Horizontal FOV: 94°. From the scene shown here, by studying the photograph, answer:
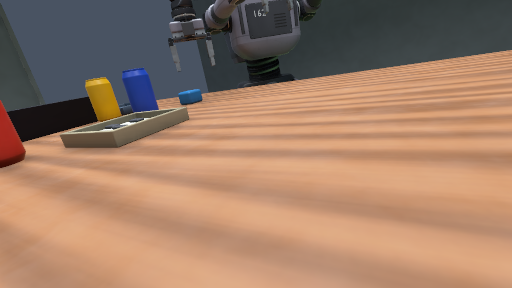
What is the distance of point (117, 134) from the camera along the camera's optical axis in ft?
1.15

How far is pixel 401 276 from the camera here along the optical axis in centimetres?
8.3

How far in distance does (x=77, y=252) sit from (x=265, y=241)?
0.10m

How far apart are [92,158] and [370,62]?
5.93 m

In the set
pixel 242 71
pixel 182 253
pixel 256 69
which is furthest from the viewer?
pixel 242 71

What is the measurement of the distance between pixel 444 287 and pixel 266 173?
0.12 m

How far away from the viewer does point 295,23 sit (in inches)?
46.83

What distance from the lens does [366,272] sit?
87mm

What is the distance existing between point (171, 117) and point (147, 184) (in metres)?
0.26

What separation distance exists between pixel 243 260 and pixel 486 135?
0.20 metres

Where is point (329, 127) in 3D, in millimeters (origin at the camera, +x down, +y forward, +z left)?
(-18, 262, -80)

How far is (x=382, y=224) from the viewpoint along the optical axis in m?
0.11

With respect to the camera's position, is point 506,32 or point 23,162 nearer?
point 23,162

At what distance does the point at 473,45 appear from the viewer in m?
4.44

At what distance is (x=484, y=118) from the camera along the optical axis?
20.7cm

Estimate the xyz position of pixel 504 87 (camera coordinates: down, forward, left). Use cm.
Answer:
(-6.8, 29.0, -29.9)

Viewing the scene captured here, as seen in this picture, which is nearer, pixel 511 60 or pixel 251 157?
pixel 251 157

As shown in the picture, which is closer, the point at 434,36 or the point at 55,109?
the point at 55,109

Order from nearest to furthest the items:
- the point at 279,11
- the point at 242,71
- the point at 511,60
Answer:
the point at 511,60, the point at 279,11, the point at 242,71

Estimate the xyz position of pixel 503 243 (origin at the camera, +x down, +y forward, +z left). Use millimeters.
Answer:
(36, 88, -91)

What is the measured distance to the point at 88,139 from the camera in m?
0.38

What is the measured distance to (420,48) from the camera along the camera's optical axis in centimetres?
480.3

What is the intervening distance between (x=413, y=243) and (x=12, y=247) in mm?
217
